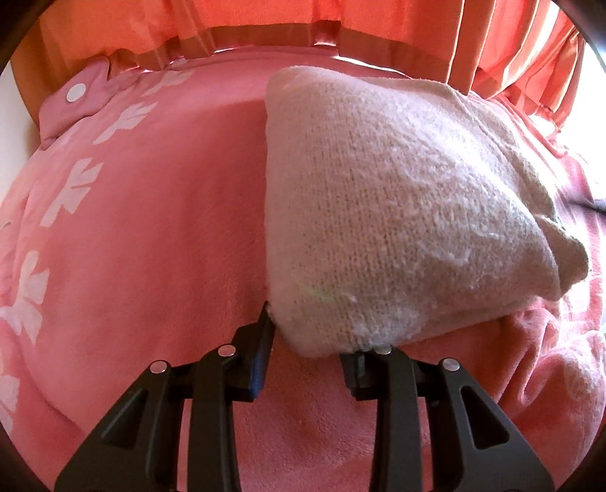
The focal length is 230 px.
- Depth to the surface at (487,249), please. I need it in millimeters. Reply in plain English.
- The surface at (487,249) has a depth from the camera of 73 mm.
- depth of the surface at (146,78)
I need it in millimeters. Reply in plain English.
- The surface at (146,78) is at a depth of 322 mm.
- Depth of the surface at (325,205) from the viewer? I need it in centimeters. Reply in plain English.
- The camera sees the surface at (325,205) at a depth of 8.6 cm.
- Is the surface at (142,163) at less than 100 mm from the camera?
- no
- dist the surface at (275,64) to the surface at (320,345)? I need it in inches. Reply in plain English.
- The surface at (320,345) lies at a distance from the surface at (275,64) of about 17.7 in.
